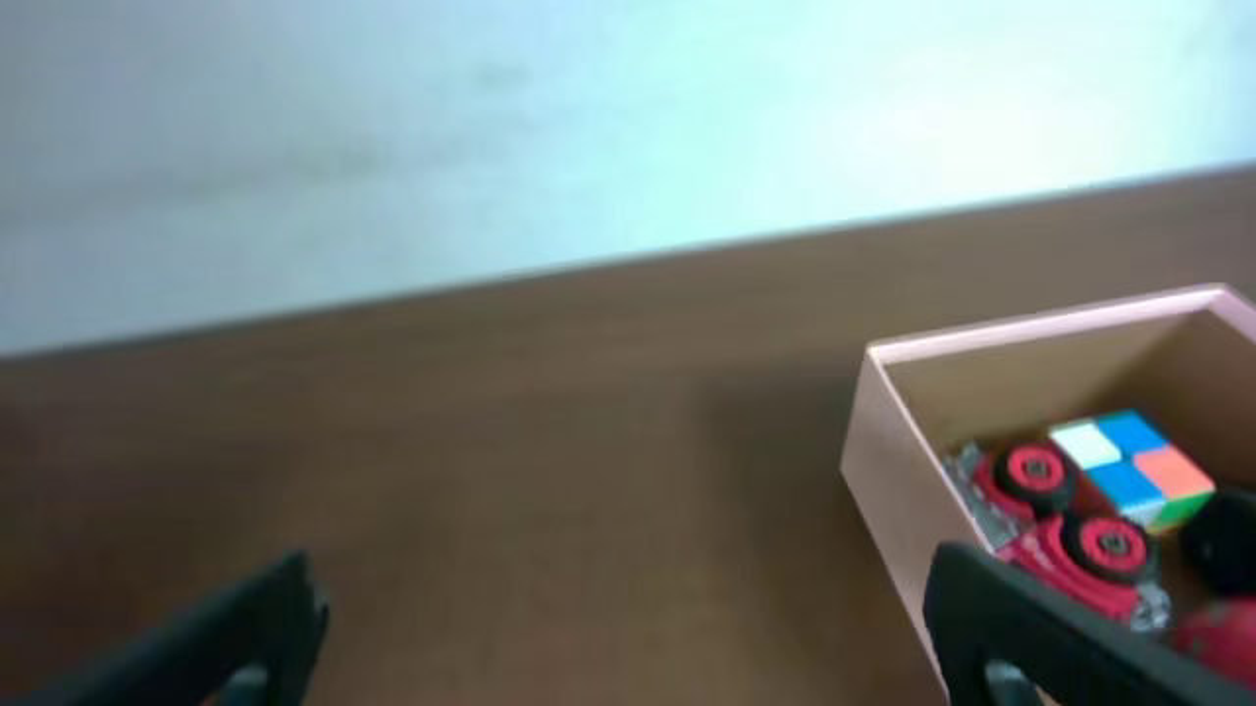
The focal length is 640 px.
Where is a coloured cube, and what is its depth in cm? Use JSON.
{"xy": [1162, 463], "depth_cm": 31.1}
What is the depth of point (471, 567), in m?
0.373
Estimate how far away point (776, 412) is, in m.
0.434
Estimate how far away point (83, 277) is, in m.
0.536
